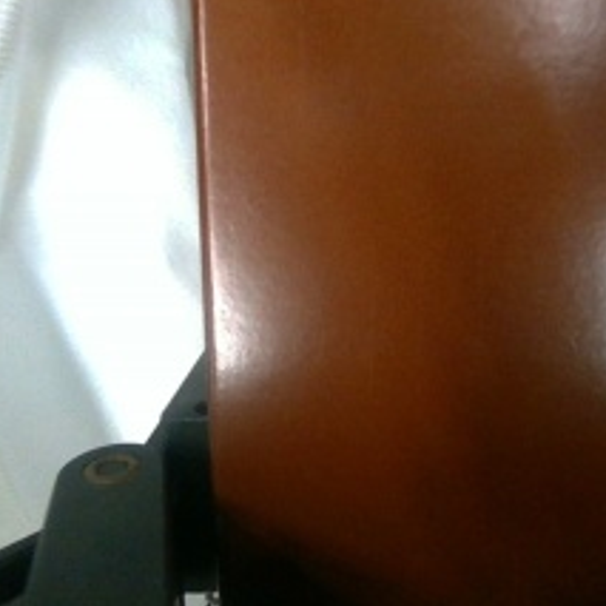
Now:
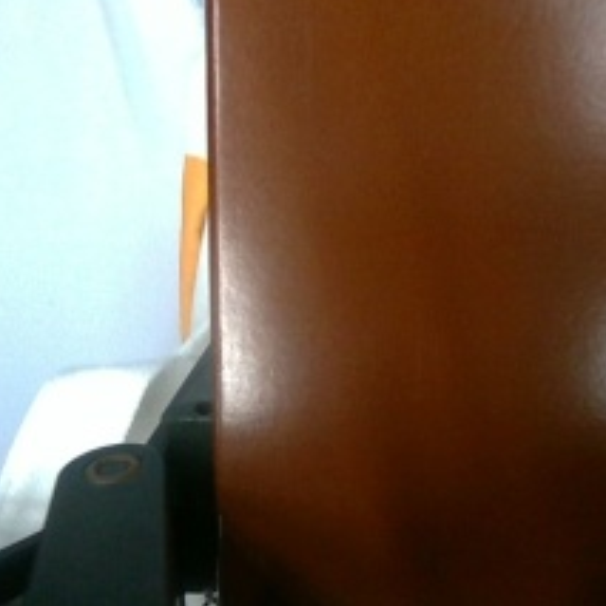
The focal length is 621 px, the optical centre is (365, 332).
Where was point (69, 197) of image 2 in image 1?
out of view
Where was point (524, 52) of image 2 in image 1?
out of view
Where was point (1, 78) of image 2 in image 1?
out of view
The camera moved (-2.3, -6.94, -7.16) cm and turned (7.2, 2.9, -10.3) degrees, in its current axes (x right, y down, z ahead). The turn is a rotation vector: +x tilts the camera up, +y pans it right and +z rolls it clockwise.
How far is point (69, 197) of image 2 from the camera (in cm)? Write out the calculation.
In image 1: out of view, so can't triangulate
Depth ≈ 25.5 cm
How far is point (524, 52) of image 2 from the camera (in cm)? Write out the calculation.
In image 1: out of view, so can't triangulate
Depth ≈ 6.6 cm
